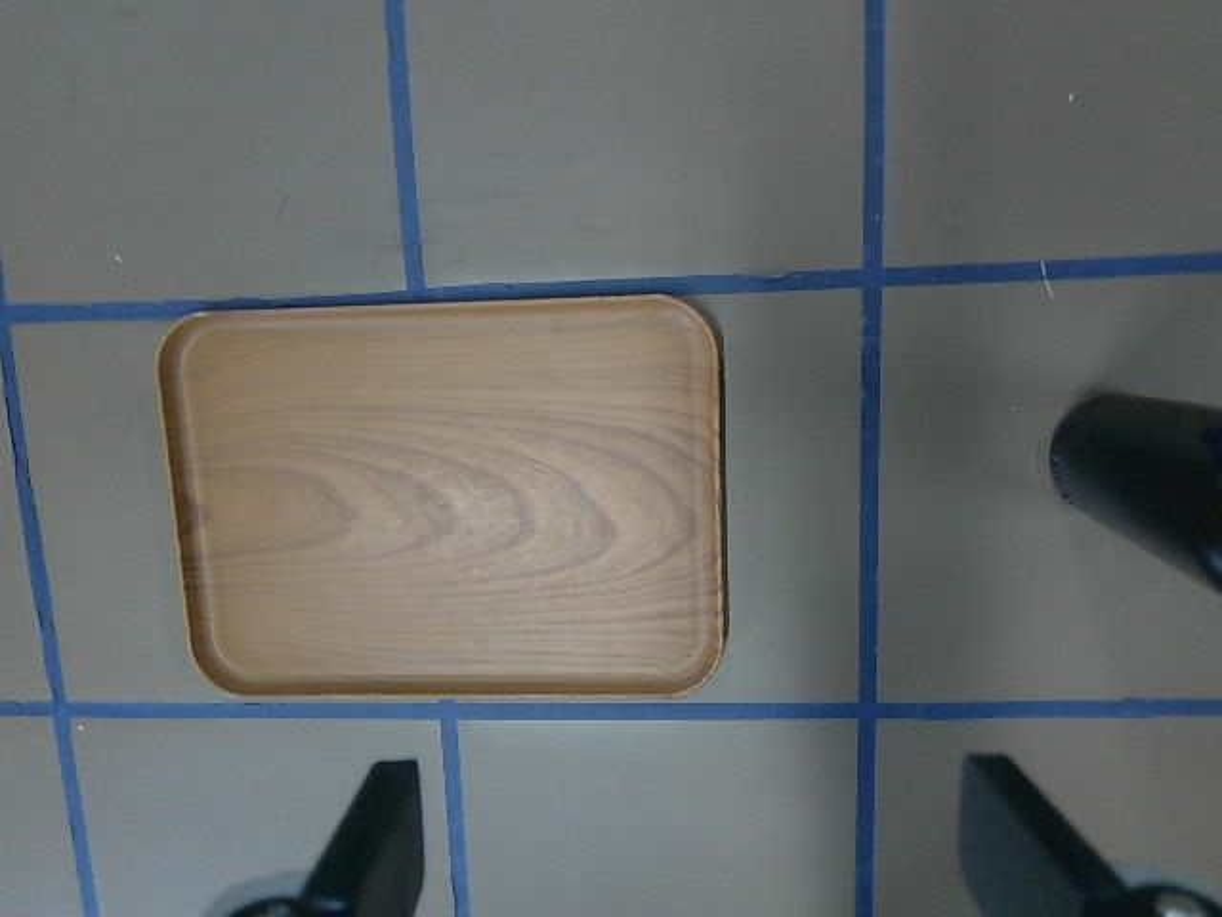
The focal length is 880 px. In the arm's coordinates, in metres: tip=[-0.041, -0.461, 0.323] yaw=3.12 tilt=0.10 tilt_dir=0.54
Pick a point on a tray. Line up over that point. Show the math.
Tray: at (440, 501)
Spot straight below the gripper: (691, 471)
Offset right in the picture ≈ -0.141 m
Offset up in the picture ≈ -0.018 m
Picture right, in the arm's axes = (cos(yaw), sin(yaw)) = (cos(3.12), sin(3.12)) = (-1.000, 0.022)
Picture up, in the arm's axes = (-sin(yaw), cos(yaw)) = (-0.022, -1.000)
Move = offset right * picture right + offset up * picture up = -0.141 * (-1.000, 0.022) + (-0.018) * (-0.022, -1.000) = (0.141, 0.015) m
Target = tip + move = (-0.041, -0.461) + (0.141, 0.015) = (0.100, -0.446) m
Length of the move = sqrt(0.141^2 + 0.015^2) = 0.142 m
Lined up before moving (within 0.02 m)? 0.142 >= 0.02, so no
